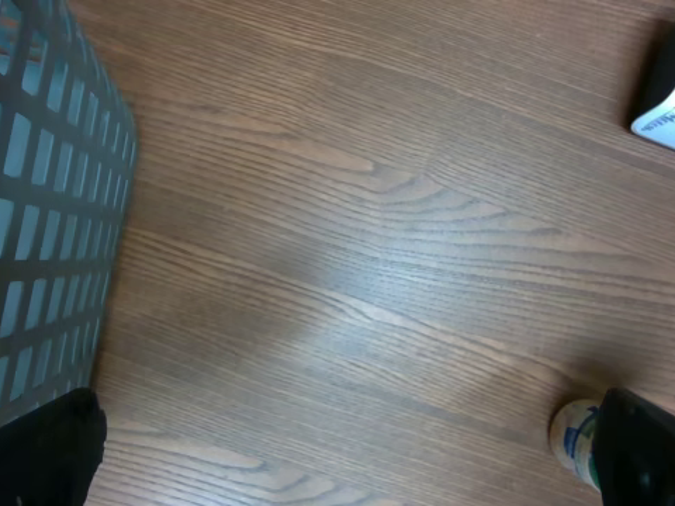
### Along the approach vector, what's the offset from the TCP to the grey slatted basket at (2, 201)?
Along the gripper's pointing direction, the grey slatted basket at (2, 201) lies ahead of the fingertips by 0.101m.

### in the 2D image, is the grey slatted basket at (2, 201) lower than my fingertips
No.

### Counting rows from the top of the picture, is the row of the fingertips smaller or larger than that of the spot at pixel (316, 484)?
The row number is smaller for the fingertips.

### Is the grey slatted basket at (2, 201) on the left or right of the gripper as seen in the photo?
For alignment with the grey slatted basket at (2, 201), the direction of travel is left.

